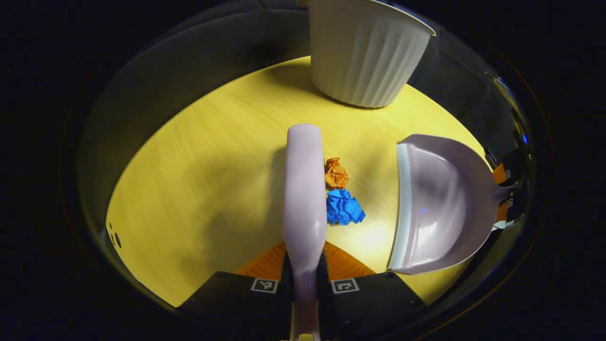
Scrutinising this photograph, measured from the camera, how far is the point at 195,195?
0.18 m

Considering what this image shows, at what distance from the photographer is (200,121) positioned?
0.769 ft

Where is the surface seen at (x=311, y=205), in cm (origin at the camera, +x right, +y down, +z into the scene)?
(0.7, 2.8, 11.0)

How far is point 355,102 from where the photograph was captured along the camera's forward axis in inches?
9.38

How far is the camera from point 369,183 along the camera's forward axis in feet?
0.64

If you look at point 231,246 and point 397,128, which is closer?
point 231,246

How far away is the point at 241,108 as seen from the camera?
0.816 feet

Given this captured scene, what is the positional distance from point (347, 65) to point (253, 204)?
0.860 ft

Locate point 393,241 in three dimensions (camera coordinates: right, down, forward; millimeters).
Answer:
(123, 106, 158)

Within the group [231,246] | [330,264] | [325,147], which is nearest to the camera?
[330,264]

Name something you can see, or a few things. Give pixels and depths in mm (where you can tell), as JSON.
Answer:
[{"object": "dustpan", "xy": [438, 208]}, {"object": "pale lilac broom", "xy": [304, 189], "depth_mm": 115}, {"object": "white ribbed garbage bin", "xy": [364, 49]}, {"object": "orange paper wad", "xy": [335, 173], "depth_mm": 176}, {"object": "round yellow table", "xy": [199, 180], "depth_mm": 193}, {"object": "blue paper wad", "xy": [344, 207]}]

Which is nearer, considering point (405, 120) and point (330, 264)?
point (330, 264)

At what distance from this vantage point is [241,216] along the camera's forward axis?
17.5cm

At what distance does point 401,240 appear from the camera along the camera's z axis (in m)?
0.15

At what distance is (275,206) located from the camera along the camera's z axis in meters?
0.18

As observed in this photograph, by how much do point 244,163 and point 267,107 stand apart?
0.13 m

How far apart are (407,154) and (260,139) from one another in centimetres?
24.1

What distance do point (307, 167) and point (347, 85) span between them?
0.636 feet
